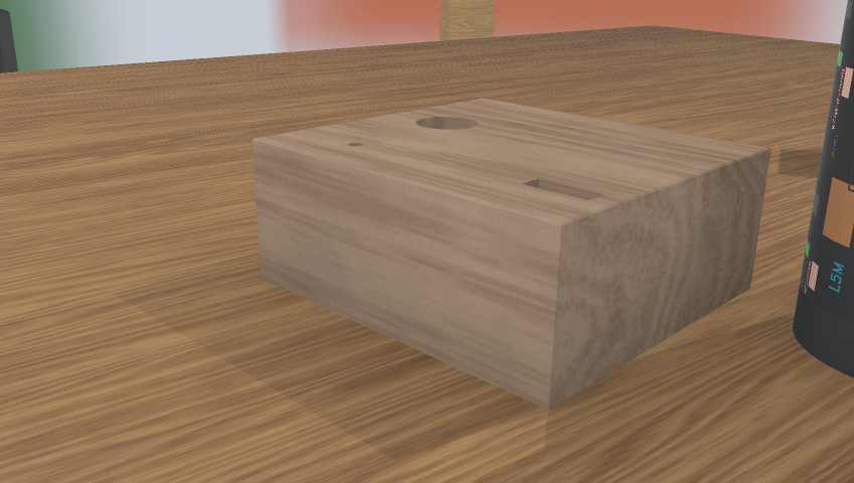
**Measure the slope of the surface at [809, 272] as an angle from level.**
90 degrees

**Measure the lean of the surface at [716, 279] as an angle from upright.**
0 degrees

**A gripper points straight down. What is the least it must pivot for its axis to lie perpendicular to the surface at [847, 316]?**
89 degrees

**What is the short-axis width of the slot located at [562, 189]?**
0.3 inches

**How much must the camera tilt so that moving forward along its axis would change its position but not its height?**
19 degrees

